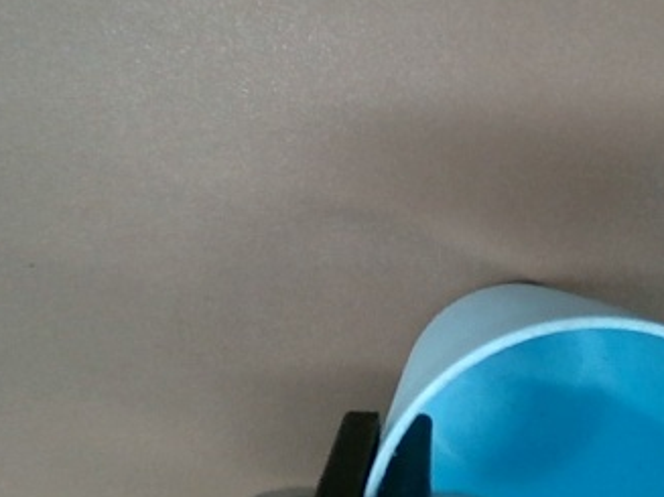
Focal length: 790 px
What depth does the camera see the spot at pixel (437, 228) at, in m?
roughly 0.207 m
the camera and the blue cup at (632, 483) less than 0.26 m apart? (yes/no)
yes
